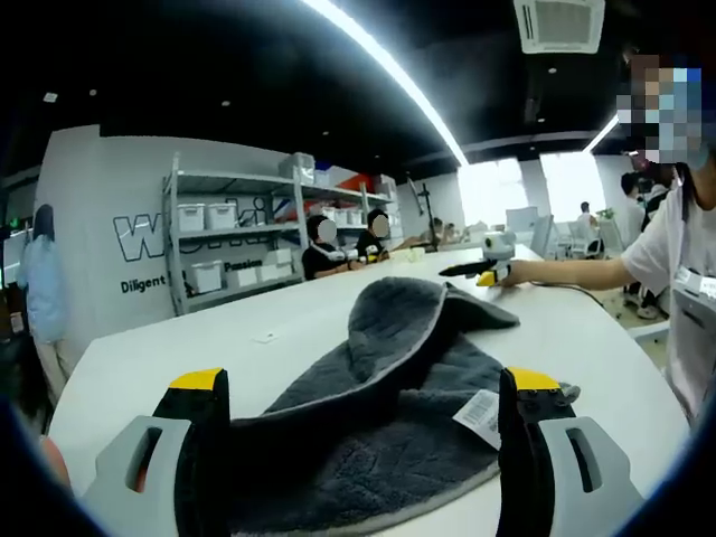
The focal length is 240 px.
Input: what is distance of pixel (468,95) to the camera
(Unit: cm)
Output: 255.0 centimeters
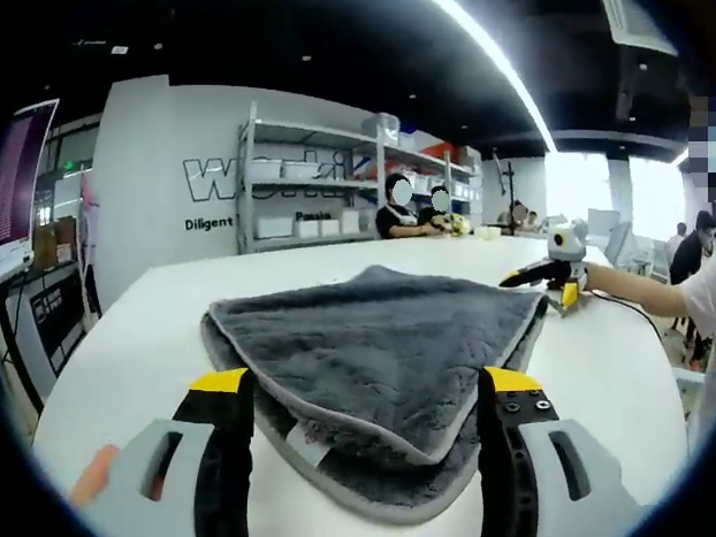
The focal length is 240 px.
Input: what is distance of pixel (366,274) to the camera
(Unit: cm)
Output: 44.6 centimeters
